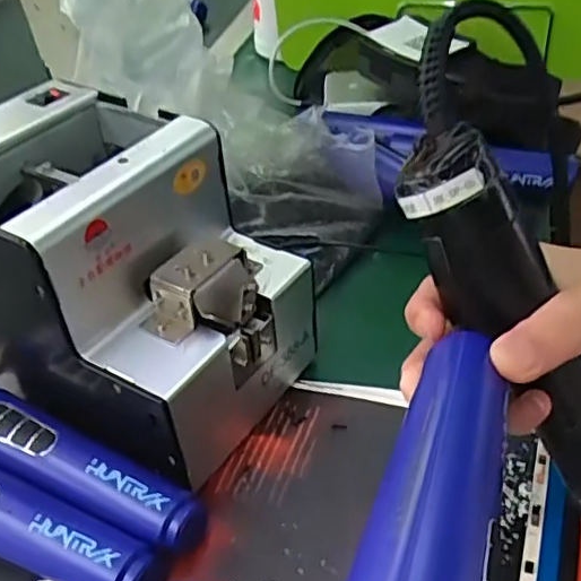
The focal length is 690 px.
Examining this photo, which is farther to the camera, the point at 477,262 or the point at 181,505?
the point at 181,505

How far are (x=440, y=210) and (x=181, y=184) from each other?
0.158 meters

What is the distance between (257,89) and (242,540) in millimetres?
578

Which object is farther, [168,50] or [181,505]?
[168,50]

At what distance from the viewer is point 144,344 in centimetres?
33.6

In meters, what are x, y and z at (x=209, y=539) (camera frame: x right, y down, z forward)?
(-0.040, 0.125, 0.335)

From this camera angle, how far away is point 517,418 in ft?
0.888

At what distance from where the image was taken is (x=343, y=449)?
374 millimetres

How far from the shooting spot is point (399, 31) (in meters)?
0.587

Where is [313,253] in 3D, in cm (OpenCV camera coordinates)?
(1.7, -2.5, 48.6)

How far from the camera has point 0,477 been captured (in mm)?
343

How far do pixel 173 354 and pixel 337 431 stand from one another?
10.9cm

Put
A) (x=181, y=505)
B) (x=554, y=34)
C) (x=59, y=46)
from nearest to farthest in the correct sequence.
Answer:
1. (x=181, y=505)
2. (x=59, y=46)
3. (x=554, y=34)

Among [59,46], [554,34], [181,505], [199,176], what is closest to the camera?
[181,505]

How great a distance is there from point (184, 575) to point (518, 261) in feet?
0.693

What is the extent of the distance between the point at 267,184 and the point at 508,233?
0.263 m

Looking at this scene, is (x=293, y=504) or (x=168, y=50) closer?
(x=293, y=504)

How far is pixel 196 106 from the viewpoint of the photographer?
1.594 feet

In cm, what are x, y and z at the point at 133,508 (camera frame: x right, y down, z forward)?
(-7.6, 10.6, 32.8)

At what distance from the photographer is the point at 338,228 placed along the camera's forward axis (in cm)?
50.1

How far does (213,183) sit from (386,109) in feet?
0.835

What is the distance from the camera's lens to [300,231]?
495 mm

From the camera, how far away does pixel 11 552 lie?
1.063 feet
